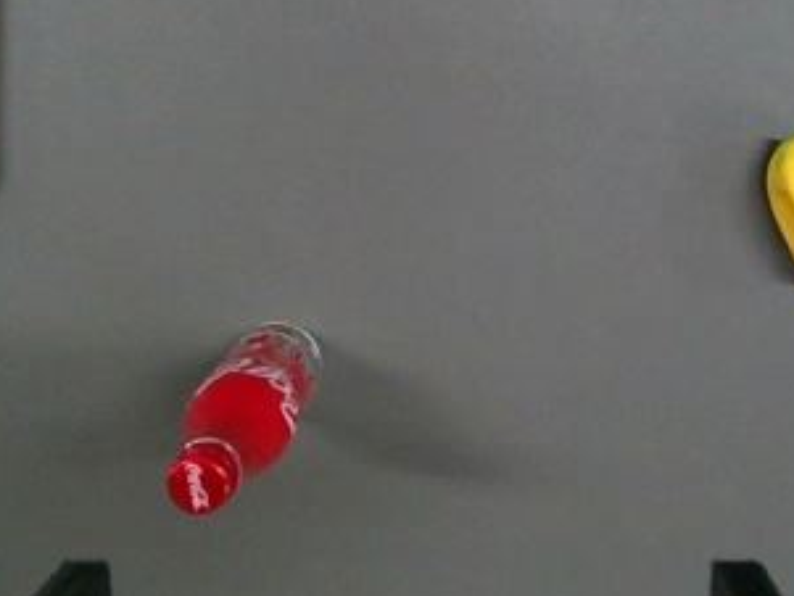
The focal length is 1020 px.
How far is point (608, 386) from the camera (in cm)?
61.5
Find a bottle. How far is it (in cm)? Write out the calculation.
Pixel: (244, 415)
Edge pixels: (201, 385), (282, 452)
Span in pixels = √((282 − 201)² + (452 − 385)²) = 105 px
Actual span ≈ 5.2 cm
Depth = focal length × actual span / span in pixels = 1020 × 5.2 / 105 = 50.5 cm
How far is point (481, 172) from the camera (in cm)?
59.5
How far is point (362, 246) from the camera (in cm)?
60.1
